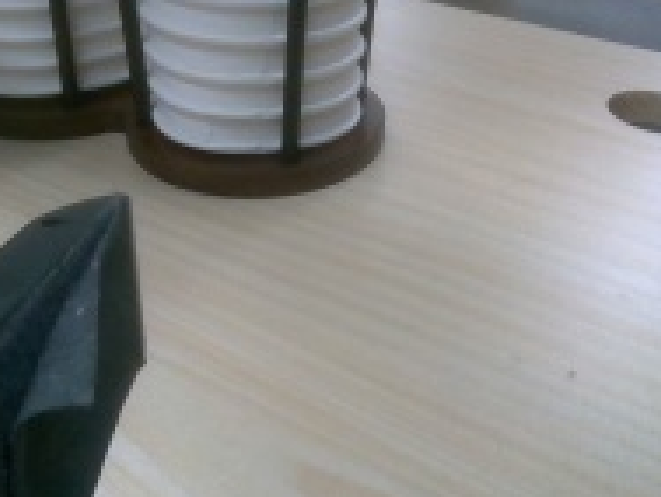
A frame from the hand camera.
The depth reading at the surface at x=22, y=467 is 0.070 m.
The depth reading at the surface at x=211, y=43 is 0.255 m.
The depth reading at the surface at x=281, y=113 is 0.269 m.
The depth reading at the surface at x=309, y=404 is 0.200 m.
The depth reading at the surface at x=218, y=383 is 0.206 m.
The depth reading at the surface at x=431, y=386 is 0.204 m.
